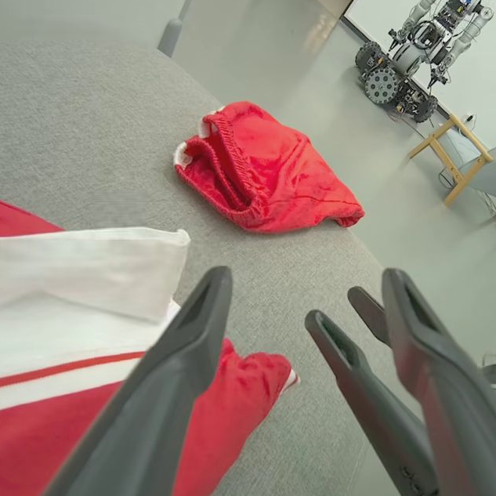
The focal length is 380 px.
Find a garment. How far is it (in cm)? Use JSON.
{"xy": [251, 184], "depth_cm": 31.7}
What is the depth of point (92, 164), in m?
0.271
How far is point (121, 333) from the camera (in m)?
0.186
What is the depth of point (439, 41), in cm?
278.3
